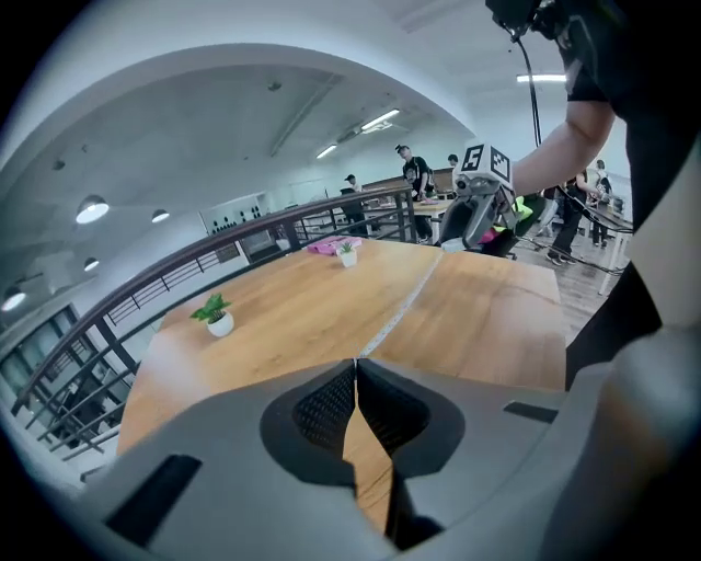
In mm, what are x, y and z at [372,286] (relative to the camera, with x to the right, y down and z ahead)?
(50, 17, 404)

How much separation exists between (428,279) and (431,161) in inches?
217.57

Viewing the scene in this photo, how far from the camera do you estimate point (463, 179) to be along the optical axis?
0.25m

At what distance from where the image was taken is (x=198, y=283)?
15.098ft

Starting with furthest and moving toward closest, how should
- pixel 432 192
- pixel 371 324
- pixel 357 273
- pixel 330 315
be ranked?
1. pixel 432 192
2. pixel 357 273
3. pixel 330 315
4. pixel 371 324

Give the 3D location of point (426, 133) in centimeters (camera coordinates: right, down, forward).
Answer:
(216.4, -428.4, 365.9)

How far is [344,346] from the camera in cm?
25.6

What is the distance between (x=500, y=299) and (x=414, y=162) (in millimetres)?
2674

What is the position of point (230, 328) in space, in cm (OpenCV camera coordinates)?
(-28.7, 11.5, 33.2)

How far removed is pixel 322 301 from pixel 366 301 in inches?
4.18

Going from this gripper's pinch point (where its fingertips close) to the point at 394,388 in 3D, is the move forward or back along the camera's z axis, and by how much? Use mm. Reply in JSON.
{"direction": "back", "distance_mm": 39}

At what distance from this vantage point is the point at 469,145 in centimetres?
22.5

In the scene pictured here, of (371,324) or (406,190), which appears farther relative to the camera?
(406,190)

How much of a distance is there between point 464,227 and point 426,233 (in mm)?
2600

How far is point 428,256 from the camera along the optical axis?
494 mm

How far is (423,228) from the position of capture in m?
2.58

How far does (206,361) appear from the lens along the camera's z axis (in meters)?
0.26

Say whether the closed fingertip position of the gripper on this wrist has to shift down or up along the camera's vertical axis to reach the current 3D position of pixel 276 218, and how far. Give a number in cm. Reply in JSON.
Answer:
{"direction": "up", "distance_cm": 39.4}

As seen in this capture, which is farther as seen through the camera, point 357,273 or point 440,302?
point 357,273

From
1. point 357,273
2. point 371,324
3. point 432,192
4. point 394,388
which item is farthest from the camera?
point 432,192

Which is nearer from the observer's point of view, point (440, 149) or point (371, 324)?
point (371, 324)

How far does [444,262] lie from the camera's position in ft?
1.46

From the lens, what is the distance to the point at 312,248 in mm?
782

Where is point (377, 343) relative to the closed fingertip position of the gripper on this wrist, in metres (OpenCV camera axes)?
(0.031, 0.047, 0.139)

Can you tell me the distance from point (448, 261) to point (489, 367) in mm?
343

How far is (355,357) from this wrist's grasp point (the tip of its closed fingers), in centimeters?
13.9

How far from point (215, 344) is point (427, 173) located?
2892mm
